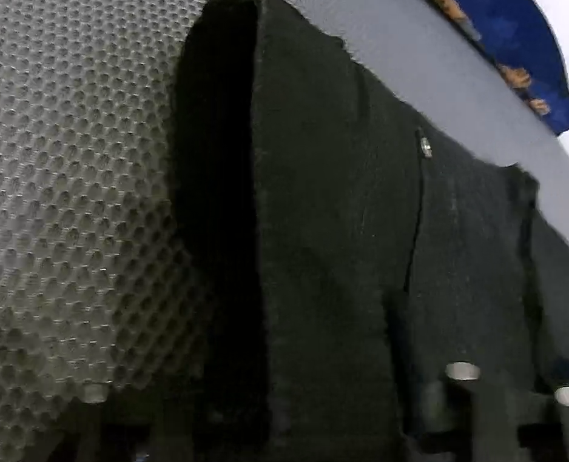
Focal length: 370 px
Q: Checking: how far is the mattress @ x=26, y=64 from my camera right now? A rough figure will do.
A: 11 centimetres
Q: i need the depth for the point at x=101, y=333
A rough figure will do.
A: 10 centimetres
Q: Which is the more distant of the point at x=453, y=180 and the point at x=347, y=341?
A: the point at x=453, y=180
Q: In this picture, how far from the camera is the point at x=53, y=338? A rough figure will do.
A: 9 centimetres
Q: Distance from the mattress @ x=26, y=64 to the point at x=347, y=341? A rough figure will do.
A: 14 centimetres
